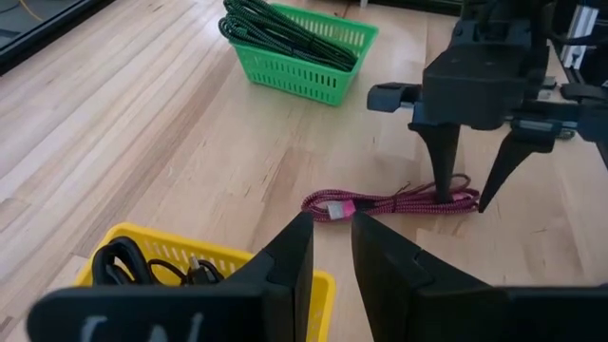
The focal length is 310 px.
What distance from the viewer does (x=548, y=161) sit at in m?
0.330

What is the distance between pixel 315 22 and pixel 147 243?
333mm

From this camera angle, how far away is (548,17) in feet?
0.651

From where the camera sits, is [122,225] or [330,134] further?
[330,134]

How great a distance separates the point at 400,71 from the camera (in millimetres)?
421

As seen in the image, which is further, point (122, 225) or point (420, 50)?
point (420, 50)

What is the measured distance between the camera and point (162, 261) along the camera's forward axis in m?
0.208

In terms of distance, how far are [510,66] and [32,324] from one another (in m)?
0.211

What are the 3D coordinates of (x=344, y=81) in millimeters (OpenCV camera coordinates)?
(41, -101, 333)

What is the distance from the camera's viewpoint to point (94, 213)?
10.81 inches

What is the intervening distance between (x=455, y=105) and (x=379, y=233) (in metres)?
0.129

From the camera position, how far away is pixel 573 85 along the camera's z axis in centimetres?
40.6

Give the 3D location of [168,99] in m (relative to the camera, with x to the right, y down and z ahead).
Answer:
(-0.168, -0.091, 0.373)

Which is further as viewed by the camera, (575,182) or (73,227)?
(575,182)

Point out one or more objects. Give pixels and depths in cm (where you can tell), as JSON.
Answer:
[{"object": "pink braided USB cable", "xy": [389, 201]}, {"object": "yellow basket", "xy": [169, 246], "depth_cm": 20.3}]

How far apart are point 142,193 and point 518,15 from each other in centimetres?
32.6

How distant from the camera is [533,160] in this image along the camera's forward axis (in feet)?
1.082

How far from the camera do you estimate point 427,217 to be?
0.282 metres
